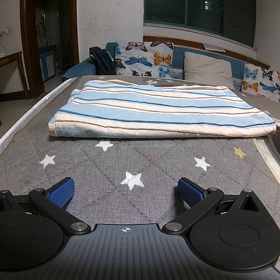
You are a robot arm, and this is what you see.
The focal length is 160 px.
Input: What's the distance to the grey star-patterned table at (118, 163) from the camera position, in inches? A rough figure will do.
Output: Approximately 7 in
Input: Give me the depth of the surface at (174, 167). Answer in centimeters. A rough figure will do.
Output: Approximately 18 cm
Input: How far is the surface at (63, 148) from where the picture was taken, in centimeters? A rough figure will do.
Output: Approximately 20 cm
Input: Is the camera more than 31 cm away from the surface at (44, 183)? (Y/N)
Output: N
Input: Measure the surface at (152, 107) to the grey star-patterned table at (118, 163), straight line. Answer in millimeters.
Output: Approximately 123 mm
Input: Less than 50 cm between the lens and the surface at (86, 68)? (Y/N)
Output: N
